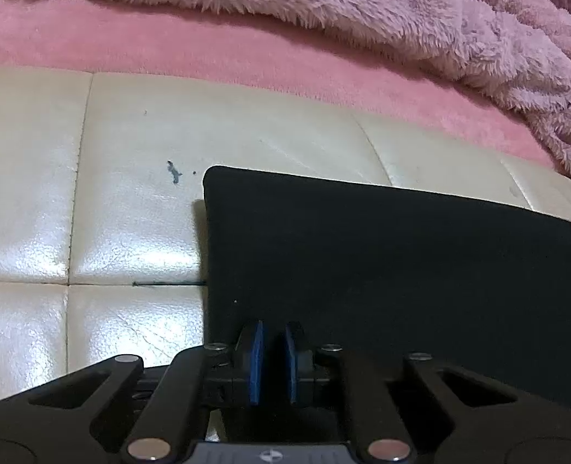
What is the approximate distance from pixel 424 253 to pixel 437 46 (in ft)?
0.926

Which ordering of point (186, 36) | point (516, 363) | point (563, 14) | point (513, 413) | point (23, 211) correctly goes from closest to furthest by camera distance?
point (513, 413) → point (23, 211) → point (516, 363) → point (186, 36) → point (563, 14)

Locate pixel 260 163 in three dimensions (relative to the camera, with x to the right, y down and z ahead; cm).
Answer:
(-1.5, -4.2, 24.7)

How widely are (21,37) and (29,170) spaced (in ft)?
0.438

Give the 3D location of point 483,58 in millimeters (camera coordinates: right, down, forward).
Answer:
(237, -206, 412)

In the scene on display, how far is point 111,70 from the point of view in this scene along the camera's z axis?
251 millimetres

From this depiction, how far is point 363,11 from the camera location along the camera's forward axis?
33.1 cm

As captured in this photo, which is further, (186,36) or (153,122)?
(186,36)

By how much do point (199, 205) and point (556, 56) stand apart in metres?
0.553

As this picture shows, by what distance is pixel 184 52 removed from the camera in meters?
0.282

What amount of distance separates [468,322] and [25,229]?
22.9cm

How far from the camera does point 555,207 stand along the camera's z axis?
0.402 m

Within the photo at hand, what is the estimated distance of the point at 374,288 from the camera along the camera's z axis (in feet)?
0.636

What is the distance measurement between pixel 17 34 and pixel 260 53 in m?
0.196

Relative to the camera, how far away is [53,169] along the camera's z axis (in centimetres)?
18.7

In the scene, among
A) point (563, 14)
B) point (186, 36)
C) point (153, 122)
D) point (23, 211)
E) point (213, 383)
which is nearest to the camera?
point (213, 383)

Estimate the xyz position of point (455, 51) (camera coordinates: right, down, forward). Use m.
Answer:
(0.195, -0.205, 0.400)

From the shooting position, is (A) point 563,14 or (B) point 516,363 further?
(A) point 563,14

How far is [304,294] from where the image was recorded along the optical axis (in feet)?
0.588

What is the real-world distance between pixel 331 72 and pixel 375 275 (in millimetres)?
216

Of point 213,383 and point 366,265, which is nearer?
point 213,383

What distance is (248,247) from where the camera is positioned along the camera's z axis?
18.1 centimetres

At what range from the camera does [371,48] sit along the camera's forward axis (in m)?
0.369
